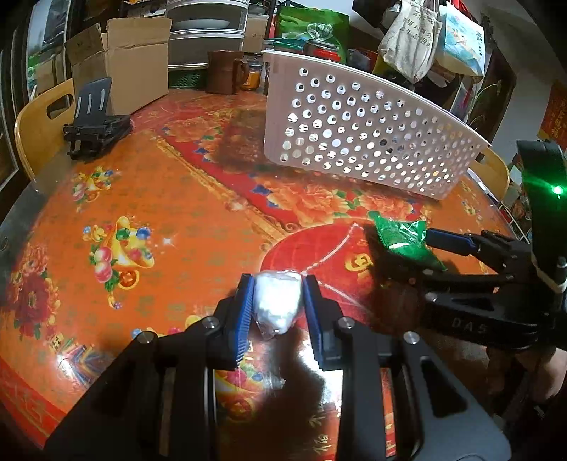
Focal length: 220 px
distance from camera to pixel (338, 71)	0.141 m
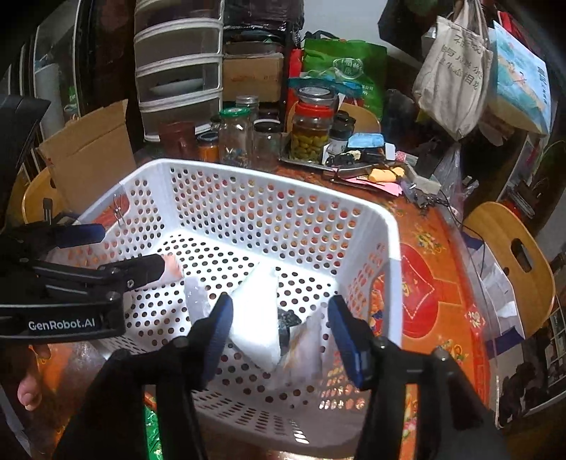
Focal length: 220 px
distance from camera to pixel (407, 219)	0.395 m
